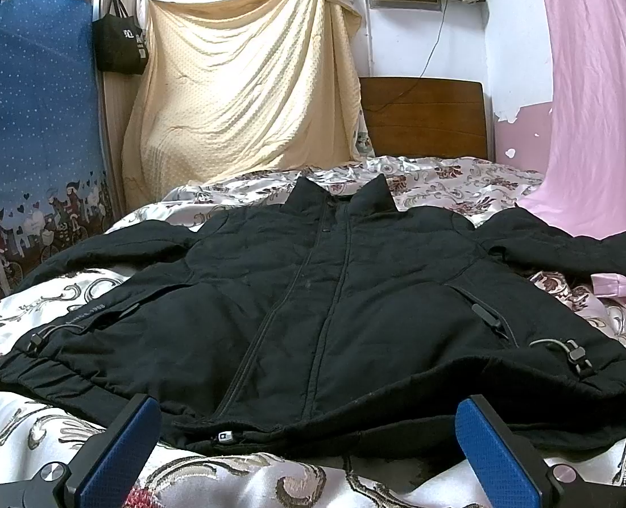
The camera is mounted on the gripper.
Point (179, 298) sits 34.6 cm from the camera.
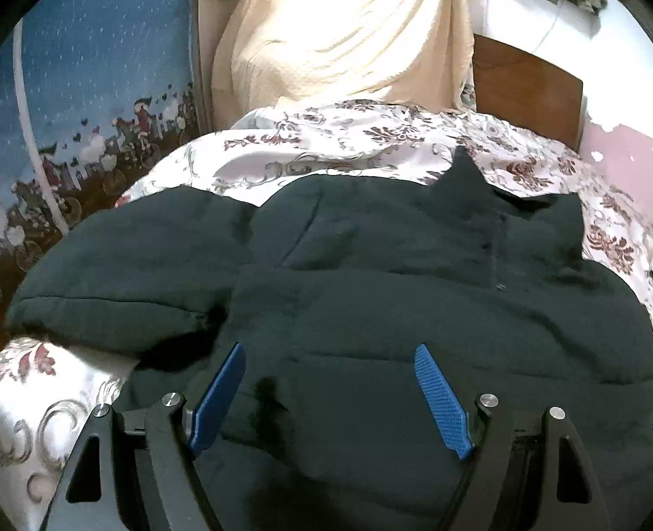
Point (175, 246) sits 20.8 cm from the camera.
